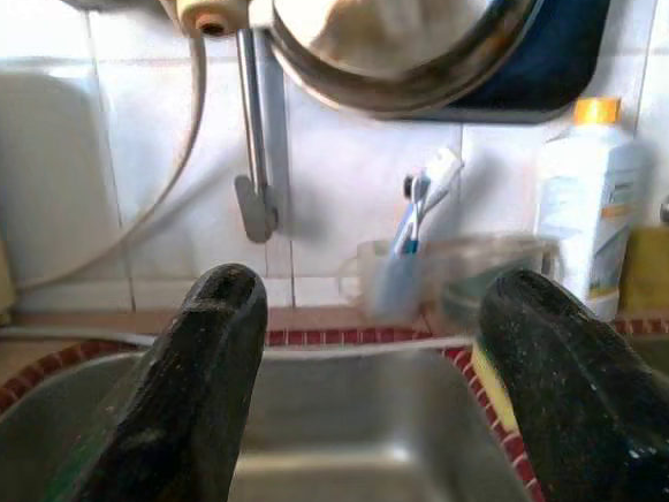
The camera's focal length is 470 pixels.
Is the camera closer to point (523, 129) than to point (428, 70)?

No.

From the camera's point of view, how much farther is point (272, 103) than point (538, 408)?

Around 40.7 centimeters.

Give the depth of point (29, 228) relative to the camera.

Around 51.5 centimeters.

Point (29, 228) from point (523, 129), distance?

Around 55.5 centimeters.

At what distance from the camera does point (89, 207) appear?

Around 51.2 centimeters.

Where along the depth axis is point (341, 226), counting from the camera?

Around 52.5 centimeters.

